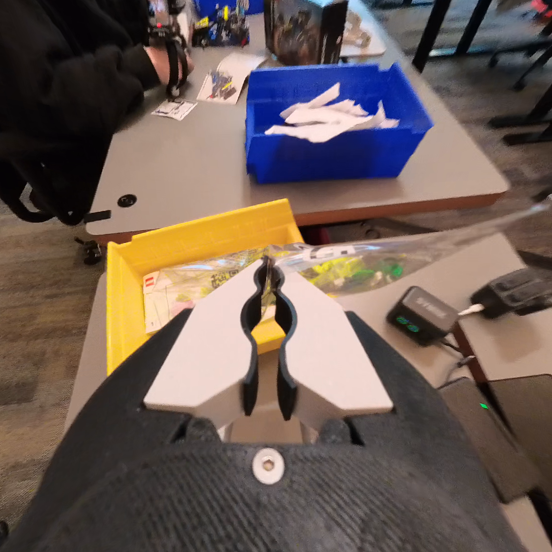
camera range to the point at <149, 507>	4.3 centimetres.
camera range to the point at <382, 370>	7.3 centimetres.
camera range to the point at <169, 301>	42.0 centimetres.
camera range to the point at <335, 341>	8.2 centimetres.
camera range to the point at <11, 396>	98.3 centimetres.
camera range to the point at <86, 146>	60.1 centimetres.
